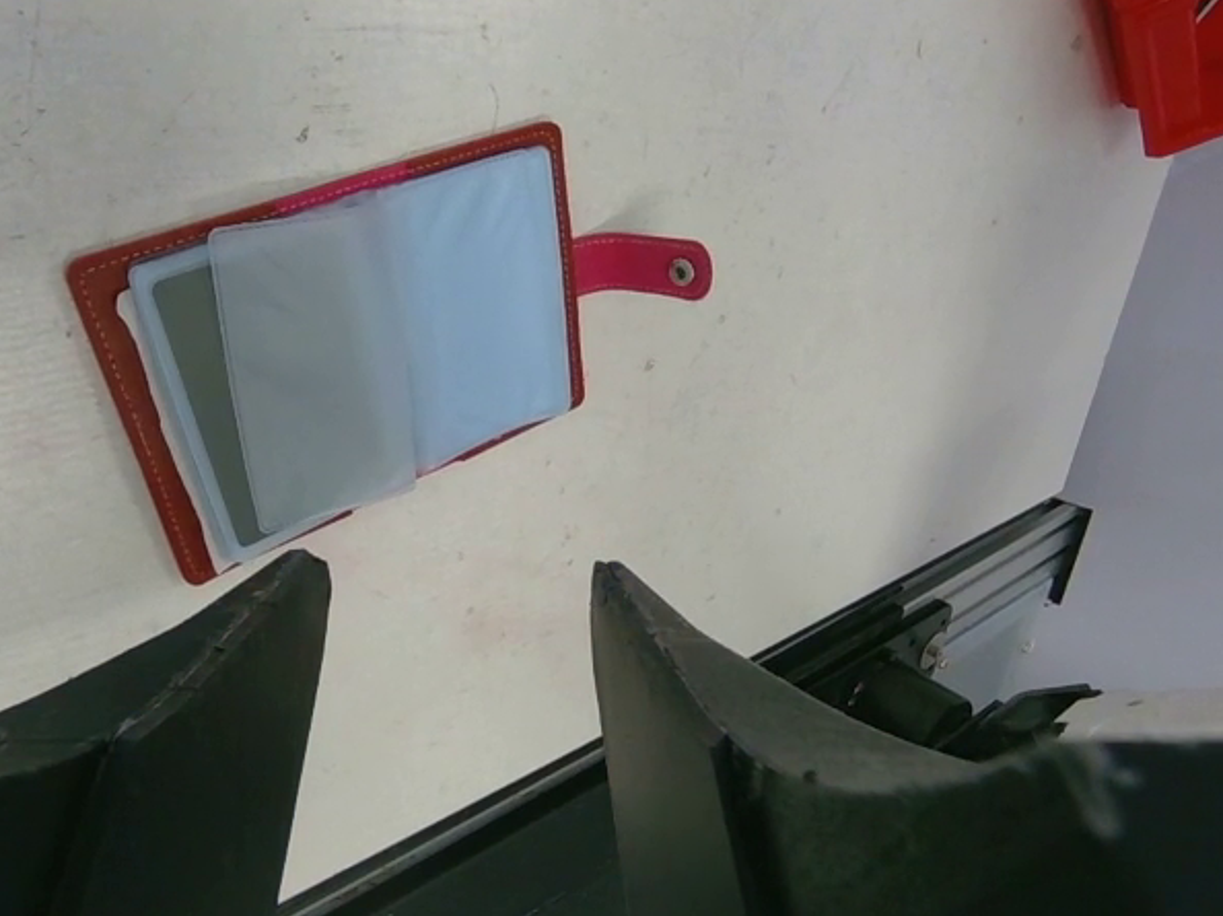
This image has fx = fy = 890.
> Quick one: depth of the card holder seen at (346, 348) in cm?
Approx. 26.0 centimetres
> How much jaw opening does the card holder seen at (346, 348) require in cm?
Approx. 10.0 centimetres
